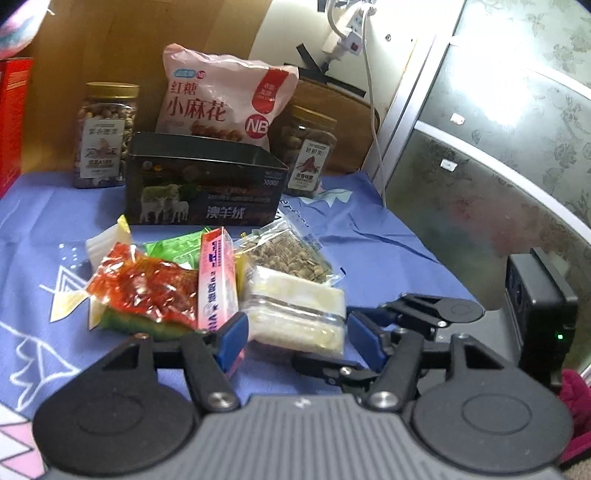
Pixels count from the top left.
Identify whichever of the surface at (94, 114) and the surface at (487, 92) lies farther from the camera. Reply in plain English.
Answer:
The more distant is the surface at (487, 92).
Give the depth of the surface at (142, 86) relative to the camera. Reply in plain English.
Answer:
33.7 cm.
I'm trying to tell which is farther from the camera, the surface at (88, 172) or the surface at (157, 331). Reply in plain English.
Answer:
The surface at (88, 172) is further.
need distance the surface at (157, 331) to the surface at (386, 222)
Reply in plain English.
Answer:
Best guess: 48.1 cm.
